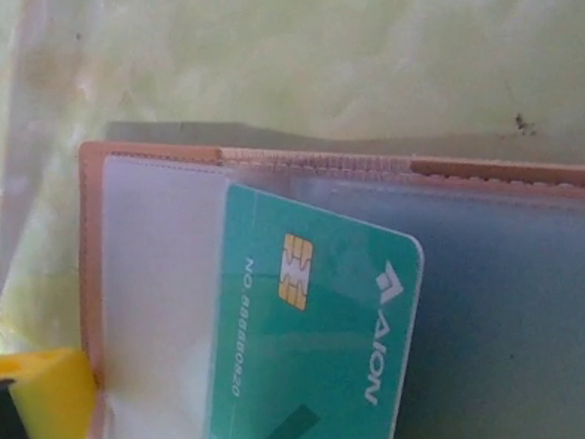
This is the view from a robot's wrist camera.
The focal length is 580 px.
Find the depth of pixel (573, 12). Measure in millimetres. Around 82 mm
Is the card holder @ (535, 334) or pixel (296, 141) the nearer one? The card holder @ (535, 334)
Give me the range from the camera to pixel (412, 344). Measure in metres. Around 0.094 m
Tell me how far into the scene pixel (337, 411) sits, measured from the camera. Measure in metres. Around 0.081 m
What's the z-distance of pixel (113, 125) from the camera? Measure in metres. Around 0.161 m
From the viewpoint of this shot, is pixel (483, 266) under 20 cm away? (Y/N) Y
